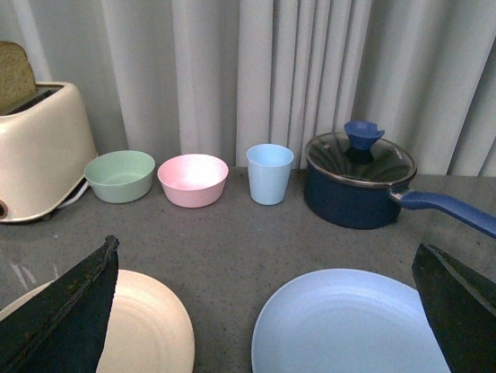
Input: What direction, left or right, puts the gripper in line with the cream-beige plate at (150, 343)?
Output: left
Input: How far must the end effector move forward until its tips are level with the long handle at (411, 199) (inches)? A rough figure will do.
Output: 13 inches
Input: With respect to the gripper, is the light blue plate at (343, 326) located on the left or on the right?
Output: right
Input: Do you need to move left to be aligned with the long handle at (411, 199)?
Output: no
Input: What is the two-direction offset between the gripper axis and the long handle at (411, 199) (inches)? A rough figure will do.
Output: right by 9 inches; down by 8 inches
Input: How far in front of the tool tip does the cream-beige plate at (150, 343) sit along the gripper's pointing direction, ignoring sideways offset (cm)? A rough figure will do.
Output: 15 centimeters
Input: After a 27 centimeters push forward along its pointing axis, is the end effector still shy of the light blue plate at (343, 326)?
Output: no
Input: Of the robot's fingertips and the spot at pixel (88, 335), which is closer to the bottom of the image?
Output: the spot at pixel (88, 335)
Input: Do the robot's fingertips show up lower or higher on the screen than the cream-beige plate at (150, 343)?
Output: higher
